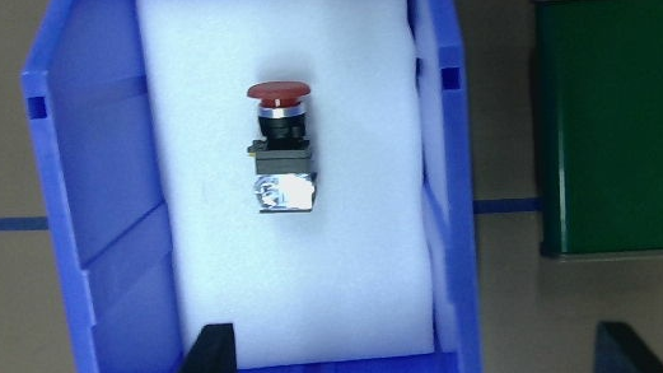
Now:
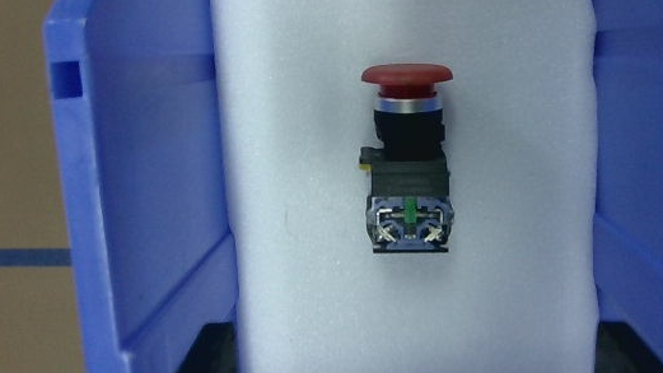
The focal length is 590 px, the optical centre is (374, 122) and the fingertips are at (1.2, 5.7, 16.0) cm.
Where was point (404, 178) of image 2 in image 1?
[278, 161]
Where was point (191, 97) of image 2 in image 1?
[129, 108]
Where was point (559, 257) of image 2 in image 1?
[400, 214]
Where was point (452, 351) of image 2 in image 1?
[327, 283]
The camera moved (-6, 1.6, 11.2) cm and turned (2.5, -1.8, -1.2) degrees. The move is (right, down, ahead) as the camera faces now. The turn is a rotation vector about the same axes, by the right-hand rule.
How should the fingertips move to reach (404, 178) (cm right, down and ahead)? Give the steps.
In image 1: (278, 161)
Lens distortion: small
Without the rotation = (278, 161) rotated by (-2.5, 1.8, 1.2) degrees = (296, 185)
Disparity in x = 296 - 404 = -108 px
Pixels from centre = 296 - 374 = -78 px
Depth = (focal length · move right - pixels from centre · move ahead) / disparity = (590 · (-6) - (-78) · 11.2) / (-108) = (-3540 - (-873.6)) / (-108) = -2666.4 / (-108) = 24.7 cm
Right of the camera = (x - centre x) · depth / focal length = (404 - 374) · 24.7 / 590 = 1.3 cm
Down from the camera = (y - centre y) · depth / focal length = (178 - 122) · 24.7 / 590 = 2.3 cm
Offset = (right, down, depth) - fingertips = (1.3, 2.3, 24.7) - (1.2, 5.7, 16.0) = (0.1, -3.4, 8.7) cm
If I closed now, would that point be between the fingertips? no
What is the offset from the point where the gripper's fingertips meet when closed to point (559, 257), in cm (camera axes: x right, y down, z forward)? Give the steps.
In image 1: (400, 214)
Lens distortion: small
Without the rotation = (400, 214) rotated by (-2.5, 1.8, 1.2) degrees = (417, 241)
Disparity in x = 417 - 559 = -142 px
Pixels from centre = 417 - 374 = 43 px
Depth = (focal length · move right - pixels from centre · move ahead) / disparity = (590 · (-6) - 43 · 11.2) / (-142) = (-3540 - 481.6) / (-142) = -4021.6 / (-142) = 28.3 cm
Right of the camera = (x - centre x) · depth / focal length = (559 - 374) · 28.3 / 590 = 8.9 cm
Down from the camera = (y - centre y) · depth / focal length = (257 - 122) · 28.3 / 590 = 6.5 cm
Offset = (right, down, depth) - fingertips = (8.9, 6.5, 28.3) - (1.2, 5.7, 16.0) = (7.7, 0.8, 12.3) cm
If I closed now, would that point be between the fingertips? no
